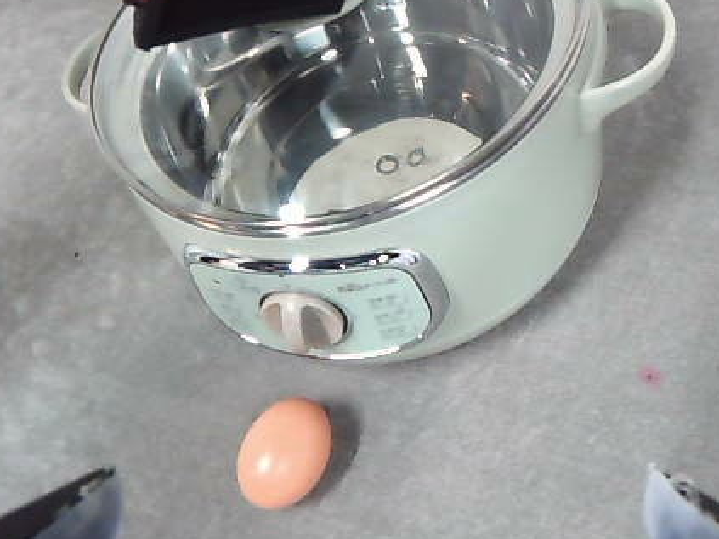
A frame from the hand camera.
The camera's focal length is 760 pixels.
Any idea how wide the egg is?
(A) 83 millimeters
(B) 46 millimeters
(B) 46 millimeters
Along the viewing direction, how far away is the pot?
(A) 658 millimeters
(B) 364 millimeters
(B) 364 millimeters
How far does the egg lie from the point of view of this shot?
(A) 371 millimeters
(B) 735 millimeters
(A) 371 millimeters
